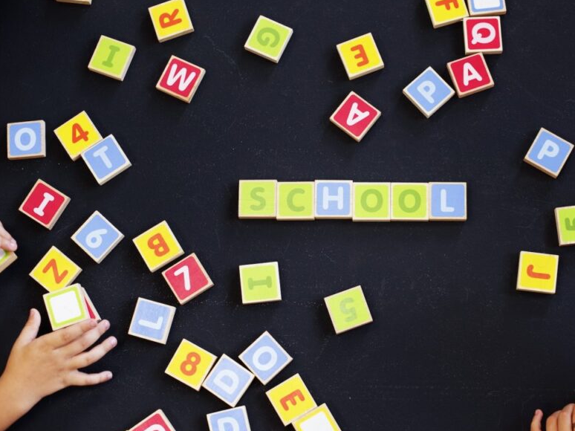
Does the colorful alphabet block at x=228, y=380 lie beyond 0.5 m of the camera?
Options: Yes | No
Yes
